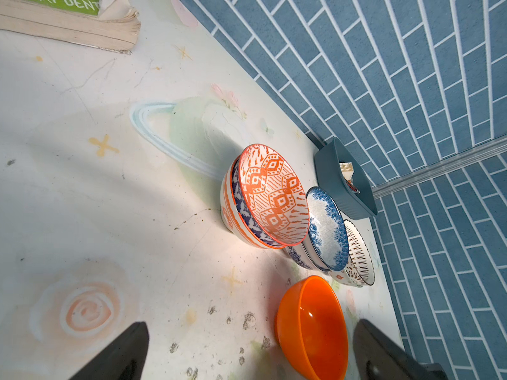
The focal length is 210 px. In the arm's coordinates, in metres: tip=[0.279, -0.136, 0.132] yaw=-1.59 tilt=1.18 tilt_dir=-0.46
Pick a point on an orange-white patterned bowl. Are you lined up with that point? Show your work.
Orange-white patterned bowl: at (272, 187)
Where the gripper would land if lowered vertically: (139, 329)
Error right in the image ≈ 0.123 m
Error up in the image ≈ 0.161 m
Image right, in the arm's axes = (cos(yaw), sin(yaw)) = (cos(-1.59), sin(-1.59)) = (-0.019, -1.000)
Image up, in the arm's axes = (-sin(yaw), cos(yaw)) = (1.000, -0.019)
Move = error right × image right + error up × image up = 0.123 × (-0.019, -1.000) + 0.161 × (1.000, -0.019) = (0.159, -0.126) m
New position = tip + move = (0.279, -0.136) + (0.159, -0.126) = (0.438, -0.262) m
Distance to move = √(0.159² + (-0.126)²) = 0.203 m
Lined up (within 0.02 m)? 0.203 ≥ 0.02, so no
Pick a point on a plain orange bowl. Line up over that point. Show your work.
Plain orange bowl: at (310, 321)
Where the gripper would land if lowered vertically: (139, 329)
Error right in the image ≈ 0.213 m
Error up in the image ≈ 0.010 m
Image right, in the arm's axes = (cos(yaw), sin(yaw)) = (cos(-1.59), sin(-1.59)) = (-0.019, -1.000)
Image up, in the arm's axes = (-sin(yaw), cos(yaw)) = (1.000, -0.019)
Move = error right × image right + error up × image up = 0.213 × (-0.019, -1.000) + 0.010 × (1.000, -0.019) = (0.006, -0.213) m
New position = tip + move = (0.279, -0.136) + (0.006, -0.213) = (0.285, -0.349) m
Distance to move = √(0.006² + (-0.213)²) = 0.213 m
Already lined up (within 0.02 m)? 0.213 ≥ 0.02, so no
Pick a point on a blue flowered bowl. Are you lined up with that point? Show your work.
Blue flowered bowl: at (240, 203)
Where the gripper would land if lowered vertically: (139, 329)
Error right in the image ≈ 0.047 m
Error up in the image ≈ 0.101 m
Image right, in the arm's axes = (cos(yaw), sin(yaw)) = (cos(-1.59), sin(-1.59)) = (-0.019, -1.000)
Image up, in the arm's axes = (-sin(yaw), cos(yaw)) = (1.000, -0.019)
Move = error right × image right + error up × image up = 0.047 × (-0.019, -1.000) + 0.101 × (1.000, -0.019) = (0.100, -0.049) m
New position = tip + move = (0.279, -0.136) + (0.100, -0.049) = (0.379, -0.185) m
Distance to move = √(0.100² + (-0.049)²) = 0.111 m
Lined up (within 0.02 m)? 0.111 ≥ 0.02, so no
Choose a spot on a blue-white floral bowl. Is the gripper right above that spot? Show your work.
Blue-white floral bowl: at (327, 226)
Where the gripper would land if lowered vertically: (139, 329)
Error right in the image ≈ 0.247 m
Error up in the image ≈ 0.142 m
Image right, in the arm's axes = (cos(yaw), sin(yaw)) = (cos(-1.59), sin(-1.59)) = (-0.019, -1.000)
Image up, in the arm's axes = (-sin(yaw), cos(yaw)) = (1.000, -0.019)
Move = error right × image right + error up × image up = 0.247 × (-0.019, -1.000) + 0.142 × (1.000, -0.019) = (0.137, -0.250) m
New position = tip + move = (0.279, -0.136) + (0.137, -0.250) = (0.416, -0.386) m
Distance to move = √(0.137² + (-0.250)²) = 0.285 m
Lined up (within 0.02 m)? 0.285 ≥ 0.02, so no
